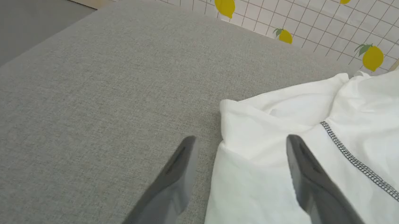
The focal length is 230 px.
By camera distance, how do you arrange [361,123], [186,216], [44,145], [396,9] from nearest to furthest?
1. [186,216]
2. [44,145]
3. [361,123]
4. [396,9]

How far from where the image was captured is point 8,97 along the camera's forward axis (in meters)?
0.227

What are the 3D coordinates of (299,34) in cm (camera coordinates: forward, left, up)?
(83.3, -37.2, 29.3)

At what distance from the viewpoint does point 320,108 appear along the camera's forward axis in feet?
0.805

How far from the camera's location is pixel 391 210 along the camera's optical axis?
6.58 inches

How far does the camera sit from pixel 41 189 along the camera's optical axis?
16.6cm

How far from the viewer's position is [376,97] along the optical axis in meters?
0.255

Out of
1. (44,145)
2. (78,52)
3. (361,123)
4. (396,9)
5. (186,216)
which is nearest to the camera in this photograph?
(186,216)

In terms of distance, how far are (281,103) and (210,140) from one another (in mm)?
88

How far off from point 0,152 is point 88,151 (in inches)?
2.40

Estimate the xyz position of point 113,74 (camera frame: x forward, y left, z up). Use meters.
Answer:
(0.263, 0.091, 0.039)

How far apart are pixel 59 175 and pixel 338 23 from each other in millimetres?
904

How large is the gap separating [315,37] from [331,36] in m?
0.053

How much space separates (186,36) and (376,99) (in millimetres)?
267

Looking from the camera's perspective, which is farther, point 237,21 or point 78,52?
point 237,21

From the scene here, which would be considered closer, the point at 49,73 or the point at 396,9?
the point at 49,73

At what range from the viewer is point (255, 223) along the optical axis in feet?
0.519

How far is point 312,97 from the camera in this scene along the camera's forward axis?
251 millimetres

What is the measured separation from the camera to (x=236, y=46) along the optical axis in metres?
0.343

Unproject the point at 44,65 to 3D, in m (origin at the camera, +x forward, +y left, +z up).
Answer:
(0.265, 0.161, 0.049)

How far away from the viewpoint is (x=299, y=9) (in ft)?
2.564

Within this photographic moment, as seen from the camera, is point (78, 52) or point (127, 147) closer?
point (127, 147)

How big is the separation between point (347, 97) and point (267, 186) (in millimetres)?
167
